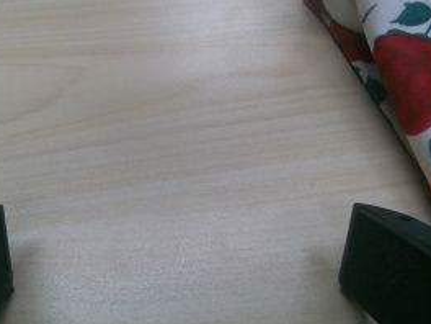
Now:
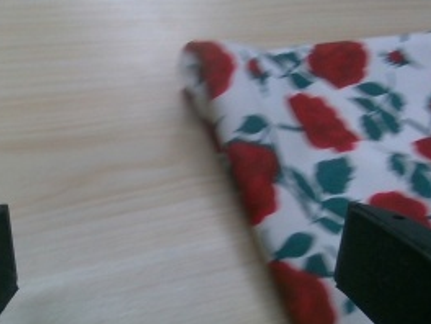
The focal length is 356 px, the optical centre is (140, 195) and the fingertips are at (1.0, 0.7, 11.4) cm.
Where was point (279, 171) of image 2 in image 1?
out of view
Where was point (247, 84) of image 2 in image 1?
out of view
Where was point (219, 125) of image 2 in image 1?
[368, 16]
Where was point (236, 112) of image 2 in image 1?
[391, 1]
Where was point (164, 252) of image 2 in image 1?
[290, 166]
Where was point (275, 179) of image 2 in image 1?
out of view
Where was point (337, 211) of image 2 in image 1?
out of view
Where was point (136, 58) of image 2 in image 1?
out of view
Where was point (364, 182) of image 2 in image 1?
out of view
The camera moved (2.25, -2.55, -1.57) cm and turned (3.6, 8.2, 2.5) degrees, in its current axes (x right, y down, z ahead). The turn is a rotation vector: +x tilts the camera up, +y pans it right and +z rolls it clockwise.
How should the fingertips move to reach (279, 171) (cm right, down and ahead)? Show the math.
In image 1: out of view, so can't triangulate
Depth by eye ~ 14.0 cm
Right of the camera = (x - centre x) * depth / focal length = (279 - 140) * 14.0 / 356 = 5.5 cm
Down from the camera = (y - centre y) * depth / focal length = (171 - 195) * 14.0 / 356 = -0.9 cm
Offset = (right, down, depth) - fingertips = (5.5, -0.9, 14.0) - (1.0, 0.7, 11.4) = (4.5, -1.6, 2.6) cm
Would closing now pinch that exact spot? no
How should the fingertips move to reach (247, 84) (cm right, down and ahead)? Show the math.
In image 1: out of view, so can't triangulate
Depth by eye ~ 14.7 cm
Right of the camera = (x - centre x) * depth / focal length = (247 - 140) * 14.7 / 356 = 4.4 cm
Down from the camera = (y - centre y) * depth / focal length = (84 - 195) * 14.7 / 356 = -4.6 cm
Offset = (right, down, depth) - fingertips = (4.4, -4.6, 14.7) - (1.0, 0.7, 11.4) = (3.4, -5.3, 3.3) cm
Would closing now pinch that exact spot? no
